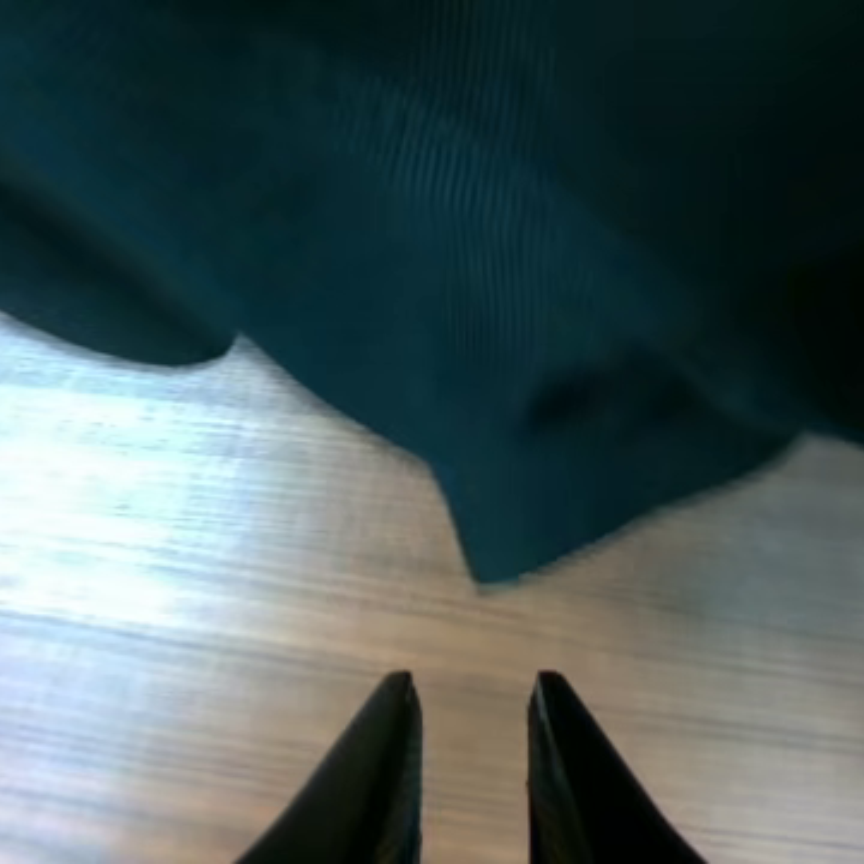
> Which way, up or down in its own camera frame, should the end effector shift to point directly at the cloth at pixel (627, 238)?
up
> Measured only along the gripper's pointing direction, how far away from the fingertips is the cloth at pixel (627, 238)? In millimetres, please. Leave out the unit.
84
> What's the sideways correction so the jaws line up with the cloth at pixel (627, 238)? In millimetres, please.
right by 30
